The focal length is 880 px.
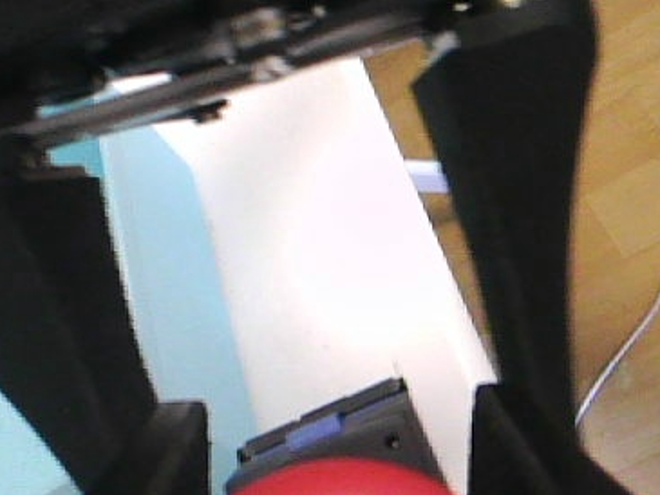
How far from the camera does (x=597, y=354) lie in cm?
100.7

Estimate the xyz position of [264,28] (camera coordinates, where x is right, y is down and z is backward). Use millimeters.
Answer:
(-10, -33, -132)

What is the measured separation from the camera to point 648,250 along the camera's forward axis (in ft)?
3.35

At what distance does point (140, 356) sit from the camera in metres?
0.17

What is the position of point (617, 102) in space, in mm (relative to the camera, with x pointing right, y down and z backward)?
(366, -185, -1110)

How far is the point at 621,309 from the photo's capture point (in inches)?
39.67

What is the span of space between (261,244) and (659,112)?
2.525 ft

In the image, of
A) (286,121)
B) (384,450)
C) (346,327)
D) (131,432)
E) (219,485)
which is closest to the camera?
(131,432)

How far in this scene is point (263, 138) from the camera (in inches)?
19.89

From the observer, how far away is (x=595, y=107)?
44.12 inches

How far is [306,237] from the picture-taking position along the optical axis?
1.507ft

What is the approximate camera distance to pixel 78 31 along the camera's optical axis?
11.8 centimetres

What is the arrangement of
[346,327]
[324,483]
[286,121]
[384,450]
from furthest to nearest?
[286,121] > [346,327] > [384,450] > [324,483]

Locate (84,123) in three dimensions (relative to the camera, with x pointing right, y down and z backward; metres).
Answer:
(-0.037, -0.019, -0.136)

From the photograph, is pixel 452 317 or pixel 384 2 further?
pixel 452 317

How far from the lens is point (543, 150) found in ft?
0.48

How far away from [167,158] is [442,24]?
358mm

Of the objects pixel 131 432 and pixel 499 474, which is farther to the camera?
pixel 131 432

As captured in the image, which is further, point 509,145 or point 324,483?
point 509,145

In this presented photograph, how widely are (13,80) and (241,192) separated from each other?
1.214 feet

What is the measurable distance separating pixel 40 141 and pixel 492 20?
7.4 centimetres

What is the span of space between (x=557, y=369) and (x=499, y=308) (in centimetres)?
1.4

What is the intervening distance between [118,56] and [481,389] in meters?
0.07
